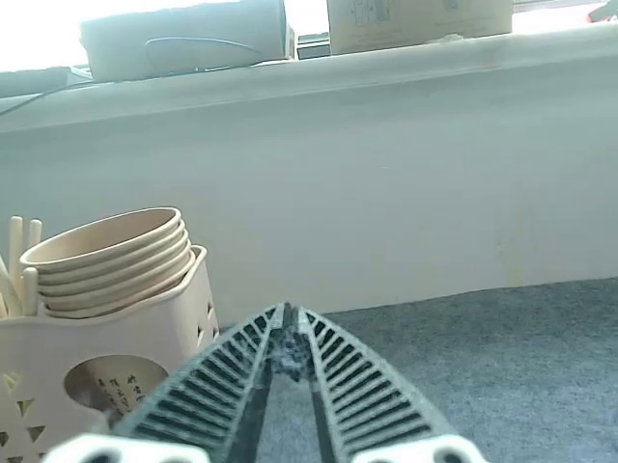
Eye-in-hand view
Which one is less deep in the scene, point (x=371, y=203) or point (x=332, y=69)?
point (x=332, y=69)
Tell me how far into the scene point (x=443, y=256) sits, measured from the camera. [inches] Number only.
19.0
Which has the larger depth value, point (x=489, y=184) or point (x=141, y=312)?
point (x=489, y=184)
How far does point (x=371, y=203) sit from point (x=125, y=29)? [inches] Number only.
11.1
